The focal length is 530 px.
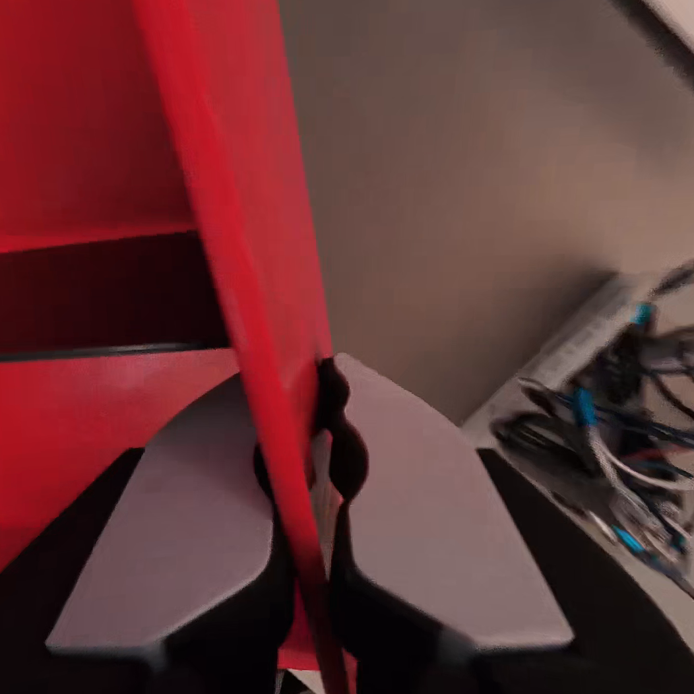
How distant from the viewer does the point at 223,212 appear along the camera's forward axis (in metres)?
0.064

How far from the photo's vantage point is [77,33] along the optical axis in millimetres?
146

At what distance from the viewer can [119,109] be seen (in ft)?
0.503

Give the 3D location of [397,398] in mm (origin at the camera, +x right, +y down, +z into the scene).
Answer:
(10, 11, 110)

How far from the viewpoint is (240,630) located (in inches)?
2.60

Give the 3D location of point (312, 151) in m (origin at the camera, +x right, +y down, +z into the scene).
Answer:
(-0.027, -0.143, 0.407)

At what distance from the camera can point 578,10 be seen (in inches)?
14.44

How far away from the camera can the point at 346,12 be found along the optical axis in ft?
1.258

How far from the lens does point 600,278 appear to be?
0.401 meters

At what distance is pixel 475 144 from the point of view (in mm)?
392

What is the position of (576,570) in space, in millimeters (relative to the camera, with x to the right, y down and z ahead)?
(32, 31, 73)

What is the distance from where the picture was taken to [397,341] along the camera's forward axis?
0.431 m

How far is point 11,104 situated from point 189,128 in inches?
5.17
